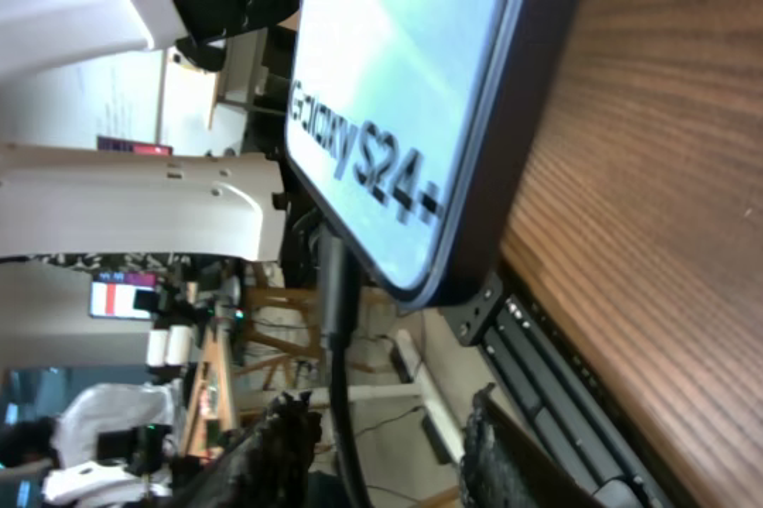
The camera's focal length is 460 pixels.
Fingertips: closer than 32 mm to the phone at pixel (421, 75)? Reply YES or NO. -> NO
